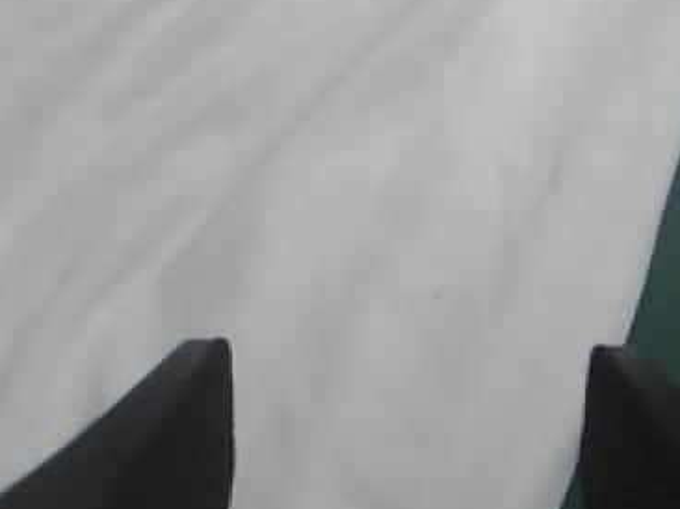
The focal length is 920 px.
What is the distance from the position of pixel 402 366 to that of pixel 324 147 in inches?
3.05

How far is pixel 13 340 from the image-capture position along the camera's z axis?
330 mm

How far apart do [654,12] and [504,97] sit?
0.056 metres

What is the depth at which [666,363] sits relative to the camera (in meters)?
0.284

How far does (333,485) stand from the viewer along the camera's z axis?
0.996 feet

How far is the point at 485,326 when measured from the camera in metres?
0.296

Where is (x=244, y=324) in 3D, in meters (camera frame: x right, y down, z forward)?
(-0.032, 0.023, 0.312)

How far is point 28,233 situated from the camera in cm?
33.1

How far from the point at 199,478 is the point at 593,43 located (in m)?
0.229

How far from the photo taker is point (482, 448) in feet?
0.964

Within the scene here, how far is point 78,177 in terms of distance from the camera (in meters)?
0.329

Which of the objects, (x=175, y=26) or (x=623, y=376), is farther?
(x=175, y=26)

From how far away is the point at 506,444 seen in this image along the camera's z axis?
292mm

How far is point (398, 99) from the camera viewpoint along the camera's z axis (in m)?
0.306

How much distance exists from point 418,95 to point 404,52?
1.6 centimetres

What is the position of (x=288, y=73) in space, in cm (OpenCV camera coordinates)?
(-1.8, -6.3, 31.5)

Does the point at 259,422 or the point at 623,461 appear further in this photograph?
the point at 259,422

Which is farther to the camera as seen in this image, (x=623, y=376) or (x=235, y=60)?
(x=235, y=60)

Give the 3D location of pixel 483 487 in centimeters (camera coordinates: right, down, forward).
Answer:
(4.5, 7.2, 29.3)

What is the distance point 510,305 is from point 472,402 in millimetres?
33

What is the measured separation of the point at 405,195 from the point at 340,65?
0.167ft
